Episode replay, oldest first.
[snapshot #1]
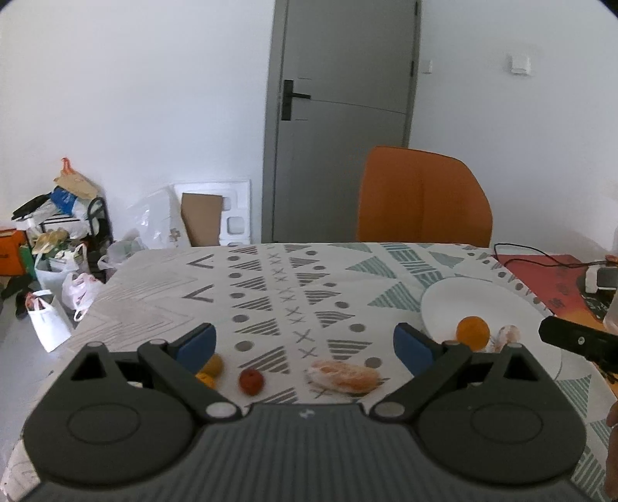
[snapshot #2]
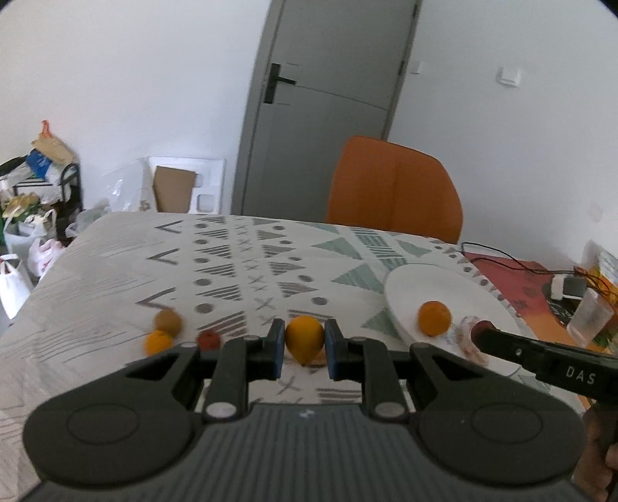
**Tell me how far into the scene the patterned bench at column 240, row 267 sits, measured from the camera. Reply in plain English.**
It's 14.1 inches away.

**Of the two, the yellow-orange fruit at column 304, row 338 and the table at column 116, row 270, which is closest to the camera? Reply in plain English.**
The yellow-orange fruit, by the look of it.

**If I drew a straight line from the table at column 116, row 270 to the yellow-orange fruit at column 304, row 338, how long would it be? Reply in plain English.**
They're about 11.0 inches apart.

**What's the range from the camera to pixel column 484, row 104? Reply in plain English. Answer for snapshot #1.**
Close to 38.4 inches.

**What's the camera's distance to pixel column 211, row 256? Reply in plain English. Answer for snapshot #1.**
Its depth is about 17.6 inches.

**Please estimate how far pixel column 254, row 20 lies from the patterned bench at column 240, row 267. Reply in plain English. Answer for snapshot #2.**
Just about 60.3 inches.

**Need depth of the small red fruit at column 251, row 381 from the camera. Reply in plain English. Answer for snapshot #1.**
9.3 inches from the camera.

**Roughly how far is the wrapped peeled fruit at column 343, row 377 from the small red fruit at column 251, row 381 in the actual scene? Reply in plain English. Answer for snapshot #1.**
I get 3.2 inches.

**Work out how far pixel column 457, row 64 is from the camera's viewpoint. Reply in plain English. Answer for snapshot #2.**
Maybe 41.2 inches.

